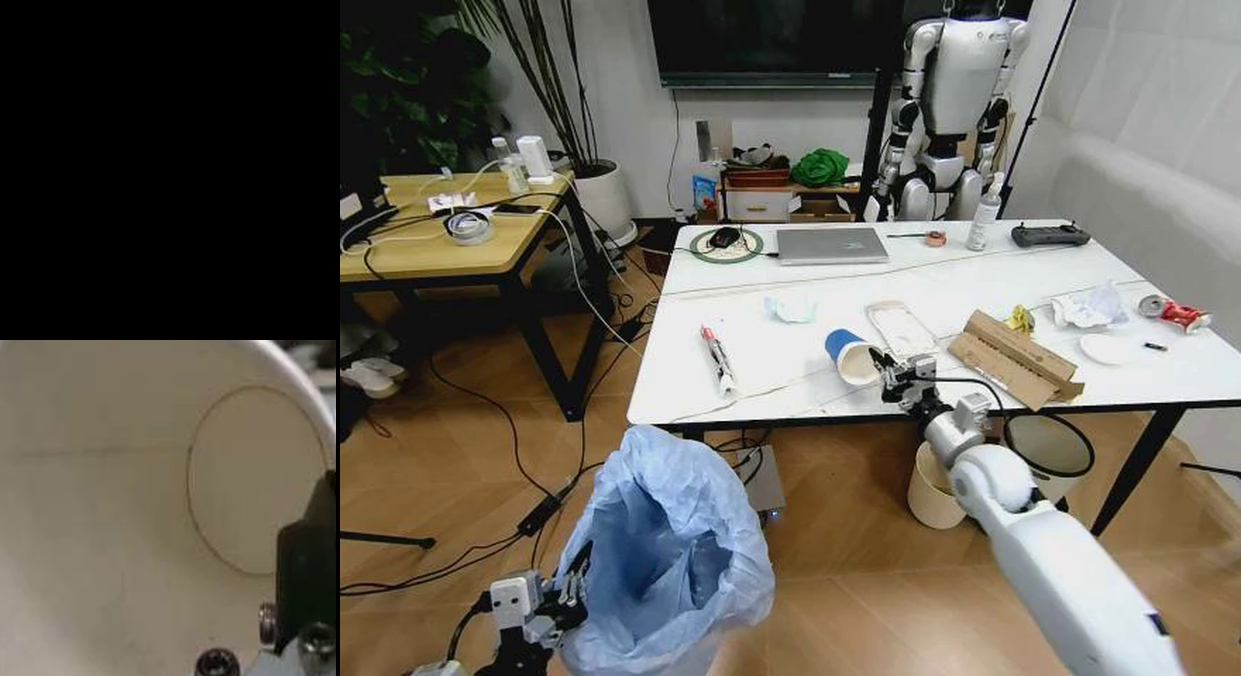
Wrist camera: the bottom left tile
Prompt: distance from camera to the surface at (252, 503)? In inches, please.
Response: 7.8 in

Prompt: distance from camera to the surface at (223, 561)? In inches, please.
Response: 8.5 in

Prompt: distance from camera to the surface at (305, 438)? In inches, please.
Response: 6.9 in

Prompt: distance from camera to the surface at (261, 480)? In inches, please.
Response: 7.6 in

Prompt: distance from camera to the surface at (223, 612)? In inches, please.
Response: 7.9 in

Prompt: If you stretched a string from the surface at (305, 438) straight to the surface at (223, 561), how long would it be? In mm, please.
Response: 60 mm

